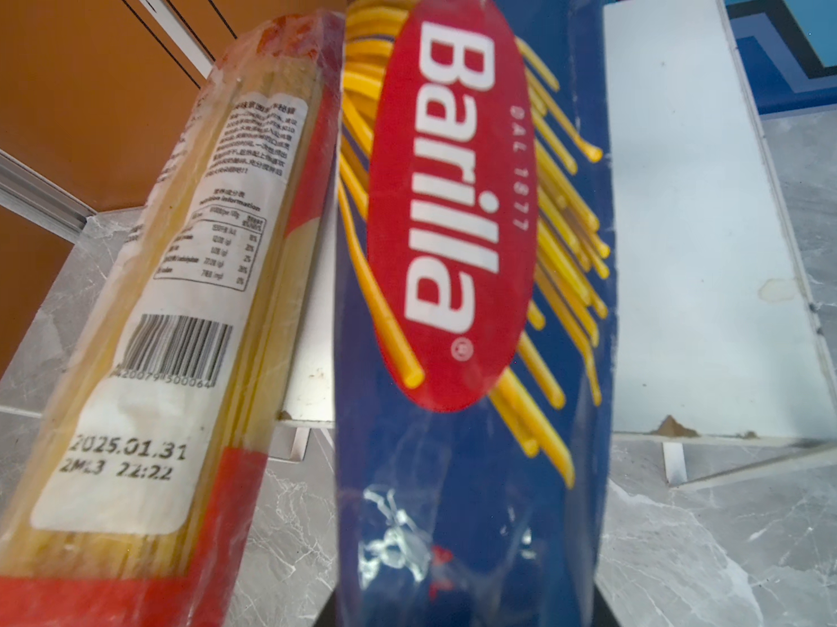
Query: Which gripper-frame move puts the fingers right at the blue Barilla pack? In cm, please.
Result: left: 0.3, up: 8.7, forward: 2.8
